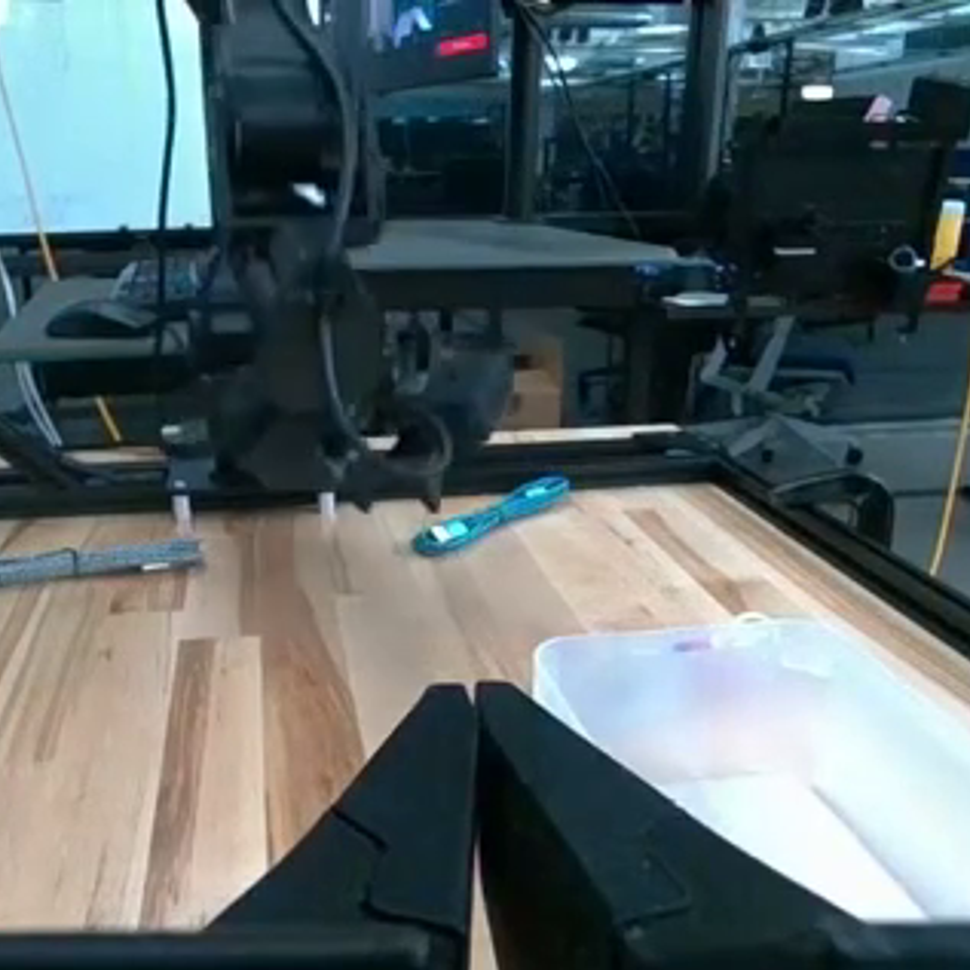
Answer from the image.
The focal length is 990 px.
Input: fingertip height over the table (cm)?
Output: 19.3 centimetres
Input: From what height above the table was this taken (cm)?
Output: 25.3 centimetres
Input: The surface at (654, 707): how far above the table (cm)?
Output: 3.5 centimetres
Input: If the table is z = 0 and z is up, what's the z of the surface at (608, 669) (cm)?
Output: 5.4 centimetres
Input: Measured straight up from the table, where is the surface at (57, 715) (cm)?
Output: 0.0 centimetres
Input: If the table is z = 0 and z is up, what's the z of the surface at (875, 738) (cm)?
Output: 2.9 centimetres
